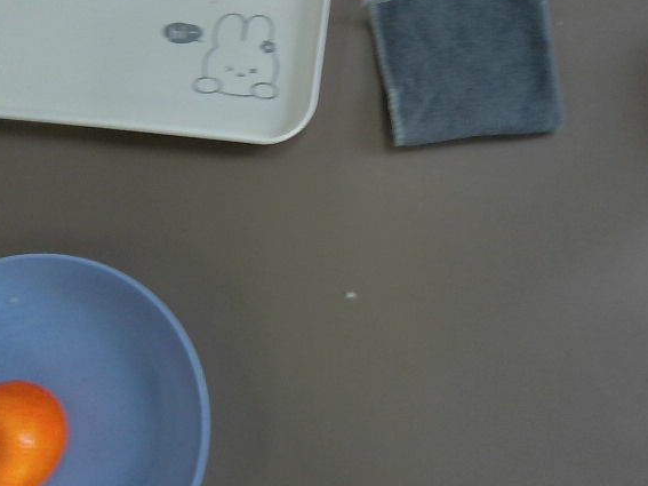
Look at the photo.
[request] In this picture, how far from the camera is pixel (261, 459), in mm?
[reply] 356 mm.
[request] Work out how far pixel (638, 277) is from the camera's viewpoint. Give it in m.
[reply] 0.369 m.
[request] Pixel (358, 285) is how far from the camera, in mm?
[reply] 370 mm.
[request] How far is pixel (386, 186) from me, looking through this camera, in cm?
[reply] 37.8 cm.
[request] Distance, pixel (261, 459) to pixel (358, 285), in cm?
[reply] 13.3 cm.
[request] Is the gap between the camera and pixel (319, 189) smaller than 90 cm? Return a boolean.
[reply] True
